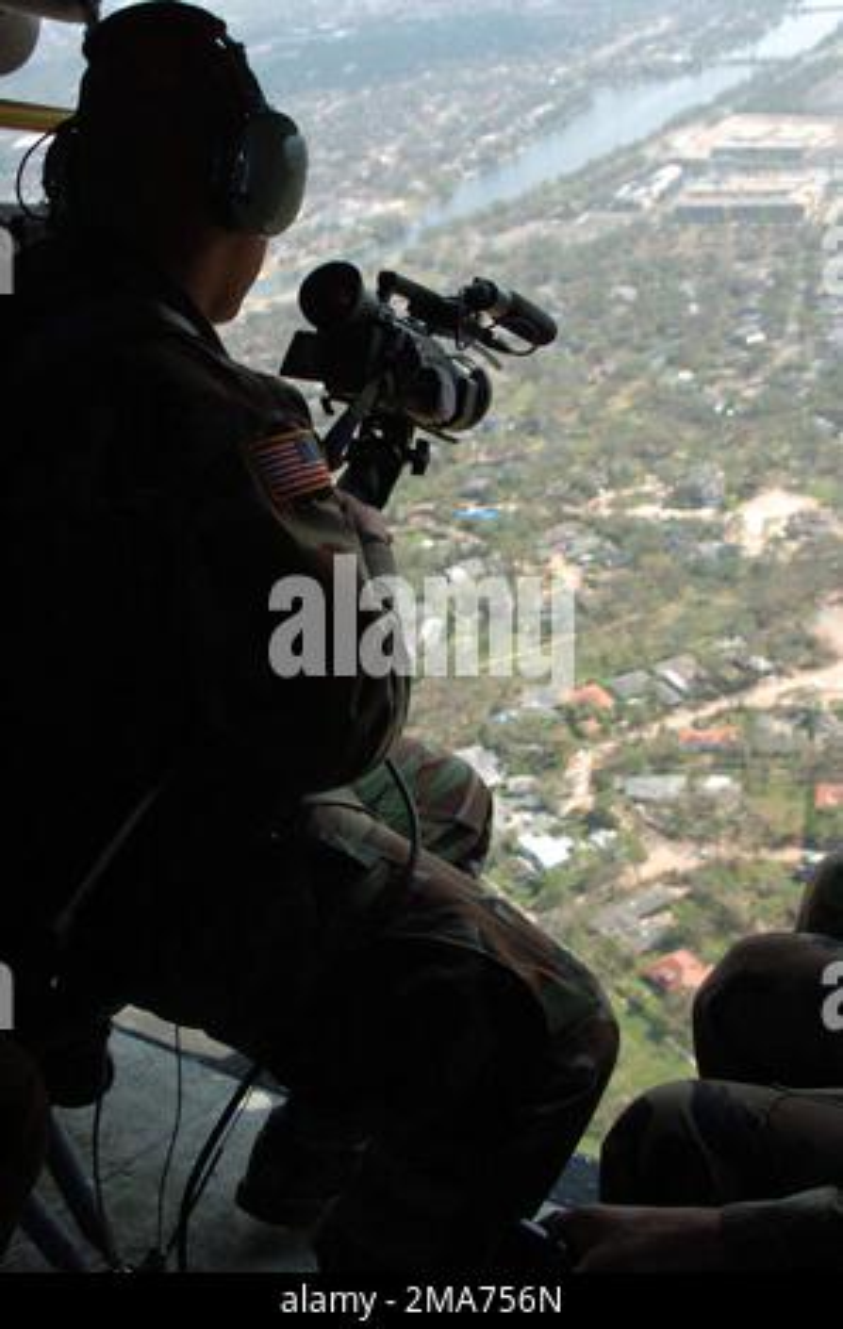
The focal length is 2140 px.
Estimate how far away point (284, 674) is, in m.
1.66
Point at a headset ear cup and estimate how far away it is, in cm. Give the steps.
Location: (267, 176)
Edge pixels: (258, 233), (275, 111)
Apparent size = √((275 − 258)² + (233 − 111)²) = 123 px
Physical size ≈ 10.3 cm
Depth = focal length × physical size ÷ apparent size = 2140 × 10.3 ÷ 123 = 179.2 cm
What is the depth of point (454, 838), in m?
2.13
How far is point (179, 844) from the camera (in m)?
1.75
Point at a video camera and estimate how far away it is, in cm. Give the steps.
Location: (403, 366)
Edge pixels: (326, 405), (527, 301)
Apparent size = √((527 − 326)² + (405 − 301)²) = 226 px
Physical size ≈ 20.9 cm
Depth = focal length × physical size ÷ apparent size = 2140 × 20.9 ÷ 226 = 197.9 cm
